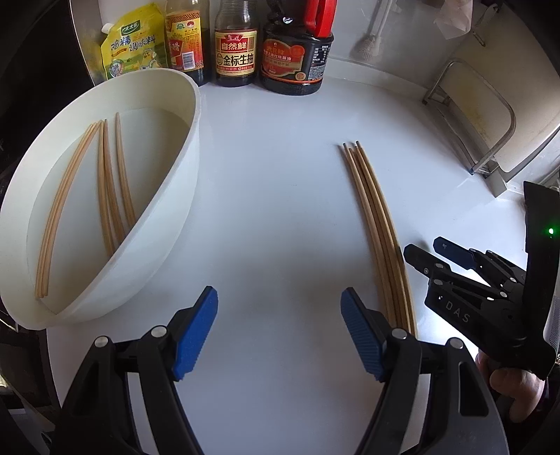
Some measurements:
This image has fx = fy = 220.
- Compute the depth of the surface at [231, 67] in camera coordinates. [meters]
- I'd estimate 0.233 m.
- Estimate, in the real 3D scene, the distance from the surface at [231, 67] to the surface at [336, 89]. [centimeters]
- The distance is about 18.0 cm.
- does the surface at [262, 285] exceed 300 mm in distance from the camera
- No
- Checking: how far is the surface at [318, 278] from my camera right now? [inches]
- Looks like 6.8 in.
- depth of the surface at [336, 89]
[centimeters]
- About 29.8 cm from the camera.
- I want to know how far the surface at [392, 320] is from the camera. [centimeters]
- The surface at [392, 320] sits about 16.3 cm away.
